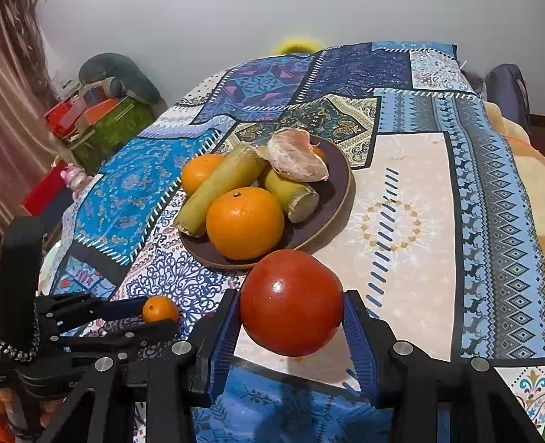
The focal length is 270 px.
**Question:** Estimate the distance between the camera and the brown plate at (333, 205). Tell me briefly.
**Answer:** Estimated at 9.2 in.

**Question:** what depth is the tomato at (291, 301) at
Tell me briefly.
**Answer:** Roughly 3.9 in from the viewpoint.

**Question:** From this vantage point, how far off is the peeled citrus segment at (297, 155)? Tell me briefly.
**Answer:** Approximately 9.1 in.

